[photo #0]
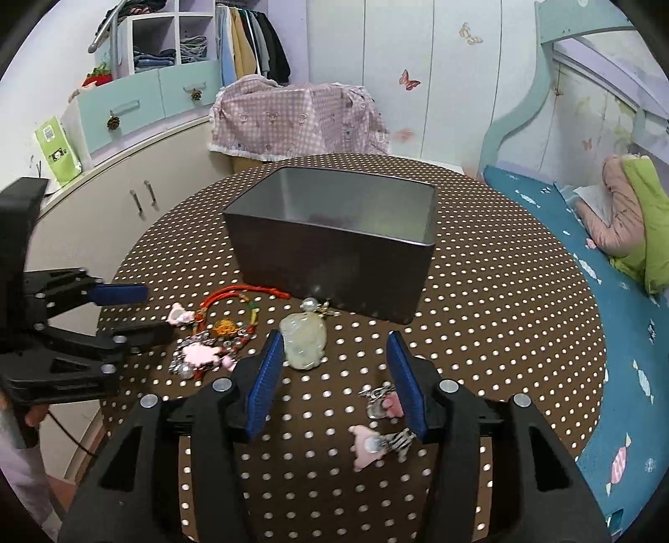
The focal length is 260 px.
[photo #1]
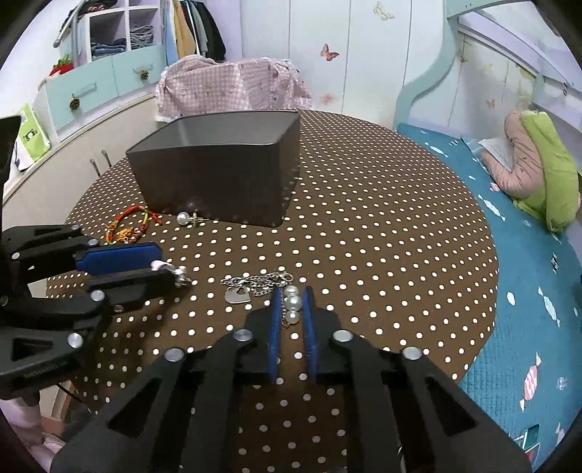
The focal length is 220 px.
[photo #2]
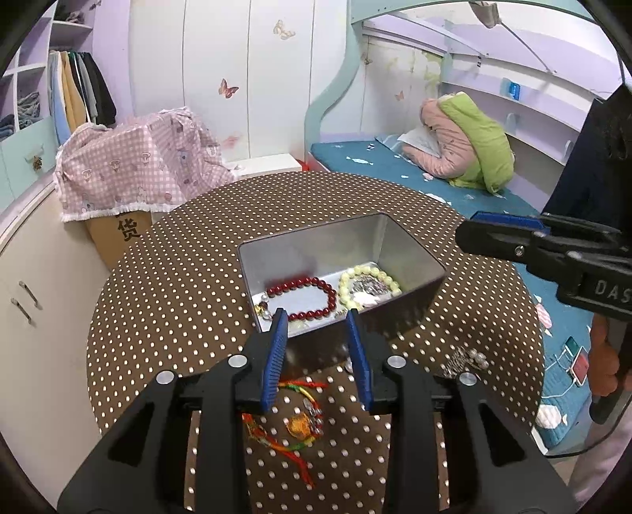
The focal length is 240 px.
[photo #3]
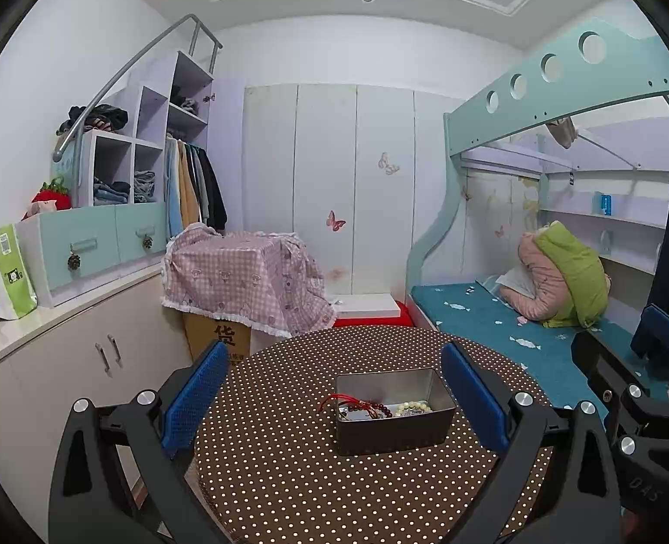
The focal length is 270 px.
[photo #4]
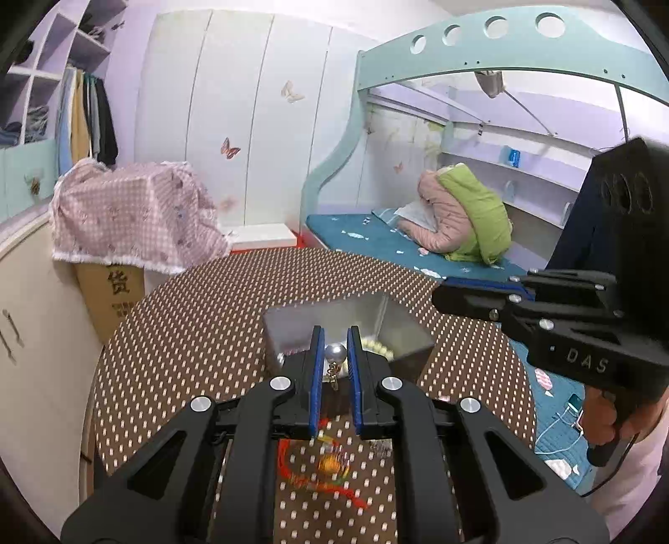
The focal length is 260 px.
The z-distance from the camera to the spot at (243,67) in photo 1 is 29.8 inches.
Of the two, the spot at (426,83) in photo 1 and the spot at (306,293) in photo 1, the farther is the spot at (426,83) in photo 1.
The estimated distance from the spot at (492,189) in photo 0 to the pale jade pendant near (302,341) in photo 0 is 15.4 inches.
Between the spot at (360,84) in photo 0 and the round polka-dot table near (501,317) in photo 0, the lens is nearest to the round polka-dot table near (501,317) in photo 0.
